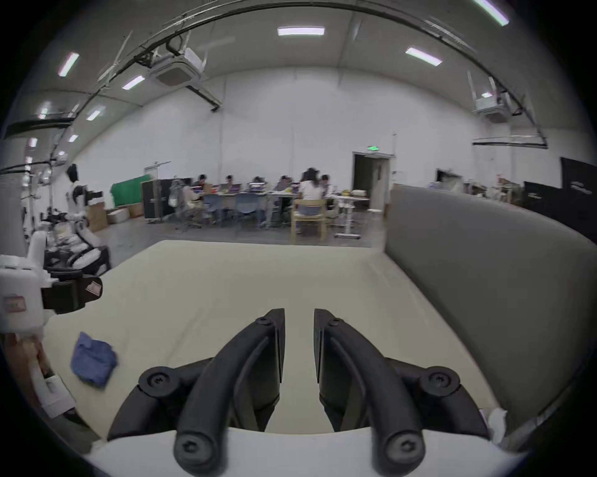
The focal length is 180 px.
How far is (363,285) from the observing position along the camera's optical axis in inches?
32.45

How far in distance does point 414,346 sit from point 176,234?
414.1cm

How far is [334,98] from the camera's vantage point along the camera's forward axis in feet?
15.722

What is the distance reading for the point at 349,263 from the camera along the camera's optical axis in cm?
106.9

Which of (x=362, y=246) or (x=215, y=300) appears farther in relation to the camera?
(x=362, y=246)

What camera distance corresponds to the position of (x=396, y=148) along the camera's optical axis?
5263 mm

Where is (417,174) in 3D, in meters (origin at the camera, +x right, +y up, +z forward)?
(4.561, 2.486, 5.527)

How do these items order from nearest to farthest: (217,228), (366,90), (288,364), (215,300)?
1. (288,364)
2. (215,300)
3. (217,228)
4. (366,90)

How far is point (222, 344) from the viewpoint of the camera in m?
0.472

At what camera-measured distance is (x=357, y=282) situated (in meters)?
0.853

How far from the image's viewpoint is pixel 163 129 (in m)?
5.057

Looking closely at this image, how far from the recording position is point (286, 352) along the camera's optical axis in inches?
18.44

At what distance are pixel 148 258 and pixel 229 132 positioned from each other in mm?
5921

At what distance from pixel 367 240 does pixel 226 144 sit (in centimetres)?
557.1

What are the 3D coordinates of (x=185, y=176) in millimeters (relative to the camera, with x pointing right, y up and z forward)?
(-4405, 2426, 5733)

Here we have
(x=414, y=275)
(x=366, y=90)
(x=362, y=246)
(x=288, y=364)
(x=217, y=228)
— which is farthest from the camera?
(x=366, y=90)

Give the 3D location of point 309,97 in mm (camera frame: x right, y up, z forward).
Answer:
(371, 4841, 4815)

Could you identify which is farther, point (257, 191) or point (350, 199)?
point (257, 191)

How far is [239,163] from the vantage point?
5.600m

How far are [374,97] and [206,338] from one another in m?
7.514

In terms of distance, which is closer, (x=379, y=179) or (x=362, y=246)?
(x=362, y=246)

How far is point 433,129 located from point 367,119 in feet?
9.873

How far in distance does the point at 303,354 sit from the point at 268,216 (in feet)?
11.461
